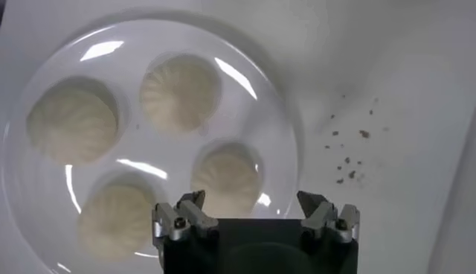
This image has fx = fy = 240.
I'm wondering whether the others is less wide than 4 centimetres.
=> nope
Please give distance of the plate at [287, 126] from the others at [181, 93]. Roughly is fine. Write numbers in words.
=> thirteen centimetres
